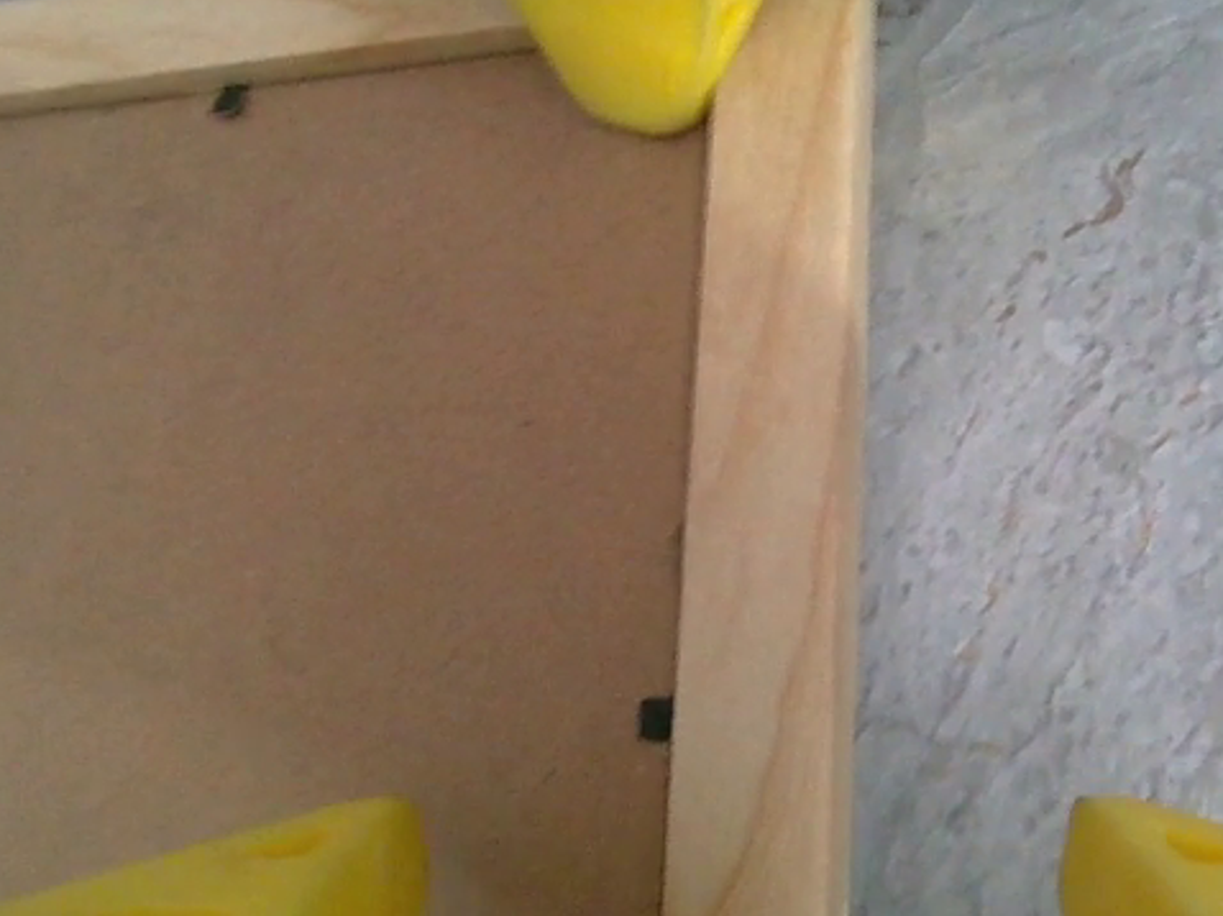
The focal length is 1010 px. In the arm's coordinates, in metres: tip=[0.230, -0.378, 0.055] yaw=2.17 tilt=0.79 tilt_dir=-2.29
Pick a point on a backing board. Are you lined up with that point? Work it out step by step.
Backing board: at (282, 451)
Going straight down, the gripper lands at: (815, 842)
Gap right in the image ≈ -0.065 m
Gap up in the image ≈ 0.050 m
Image right, in the arm's axes = (cos(yaw), sin(yaw)) = (cos(2.17), sin(2.17)) = (-0.564, 0.826)
Image up, in the arm's axes = (-sin(yaw), cos(yaw)) = (-0.826, -0.564)
Move = gap right × image right + gap up × image up = -0.065 × (-0.564, 0.826) + 0.050 × (-0.826, -0.564) = (-0.005, -0.082) m
Target = tip + move = (0.230, -0.378) + (-0.005, -0.082) = (0.225, -0.460) m
Length of the move = √((-0.005)² + (-0.082)²) = 0.082 m
Lined up (within 0.02 m)? 0.082 ≥ 0.02, so no
